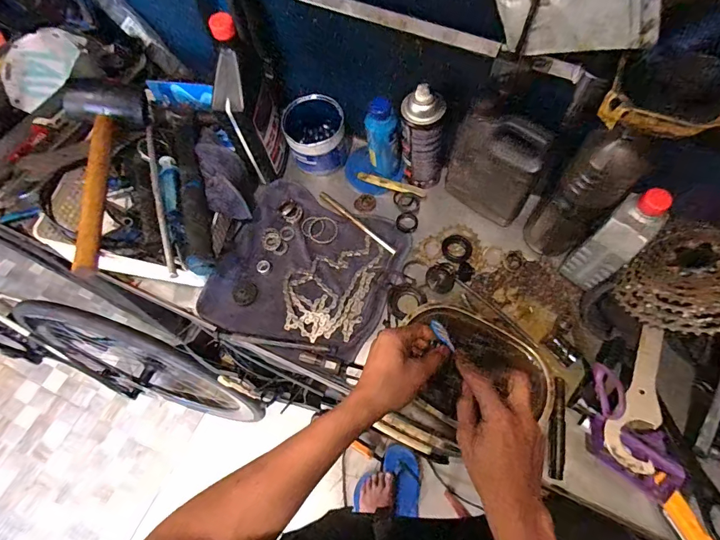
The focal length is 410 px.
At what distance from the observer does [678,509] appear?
458 millimetres

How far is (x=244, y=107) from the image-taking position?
577 millimetres

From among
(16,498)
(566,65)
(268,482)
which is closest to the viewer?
(268,482)

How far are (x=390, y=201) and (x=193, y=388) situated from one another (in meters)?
0.898

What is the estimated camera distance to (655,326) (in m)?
0.508

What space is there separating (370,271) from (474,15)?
363mm

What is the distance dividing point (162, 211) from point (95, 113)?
203mm

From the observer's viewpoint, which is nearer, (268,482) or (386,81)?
(268,482)

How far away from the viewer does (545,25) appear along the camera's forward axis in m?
0.416

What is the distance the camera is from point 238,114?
57.9 centimetres

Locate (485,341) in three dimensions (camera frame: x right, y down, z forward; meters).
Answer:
(0.178, 0.101, 0.569)

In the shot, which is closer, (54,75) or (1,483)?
(54,75)

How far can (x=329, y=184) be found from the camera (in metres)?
0.715

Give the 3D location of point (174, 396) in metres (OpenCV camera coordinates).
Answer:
(-0.541, 0.371, 1.206)

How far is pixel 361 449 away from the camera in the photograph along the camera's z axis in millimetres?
1289

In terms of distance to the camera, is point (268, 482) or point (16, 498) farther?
point (16, 498)

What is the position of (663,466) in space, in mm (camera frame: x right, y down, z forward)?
(362, 235, 472)

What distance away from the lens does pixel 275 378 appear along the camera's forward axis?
0.833 m

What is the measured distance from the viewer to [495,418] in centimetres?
39.1

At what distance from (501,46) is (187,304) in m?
0.575

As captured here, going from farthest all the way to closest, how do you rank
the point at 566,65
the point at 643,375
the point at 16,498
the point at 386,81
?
the point at 16,498
the point at 386,81
the point at 643,375
the point at 566,65

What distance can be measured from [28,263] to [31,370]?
0.434 metres

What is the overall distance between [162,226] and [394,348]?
370 mm
